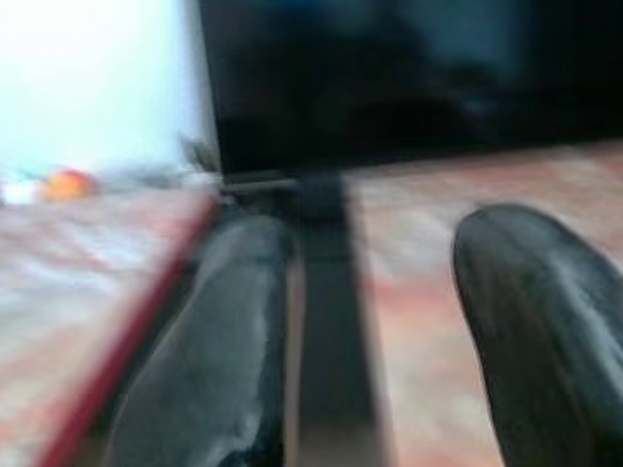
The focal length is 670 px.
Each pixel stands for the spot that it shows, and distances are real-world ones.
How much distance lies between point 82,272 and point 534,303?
628 millimetres

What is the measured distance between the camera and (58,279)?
0.631 meters

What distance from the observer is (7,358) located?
1.501 feet

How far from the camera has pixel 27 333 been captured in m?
0.498

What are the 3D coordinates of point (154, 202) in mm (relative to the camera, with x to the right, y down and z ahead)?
(-209, -41, 887)

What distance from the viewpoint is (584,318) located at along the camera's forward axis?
0.219ft

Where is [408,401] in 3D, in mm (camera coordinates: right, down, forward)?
(54, 94, 373)

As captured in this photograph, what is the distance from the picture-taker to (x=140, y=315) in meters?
0.519

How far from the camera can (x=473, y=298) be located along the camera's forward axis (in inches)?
3.71

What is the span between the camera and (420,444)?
1.097ft

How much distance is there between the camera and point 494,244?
3.46 inches

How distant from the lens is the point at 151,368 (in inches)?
2.58

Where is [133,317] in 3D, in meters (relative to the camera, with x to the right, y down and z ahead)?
(-0.139, 0.065, 0.515)

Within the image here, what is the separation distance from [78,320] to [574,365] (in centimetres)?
50.2
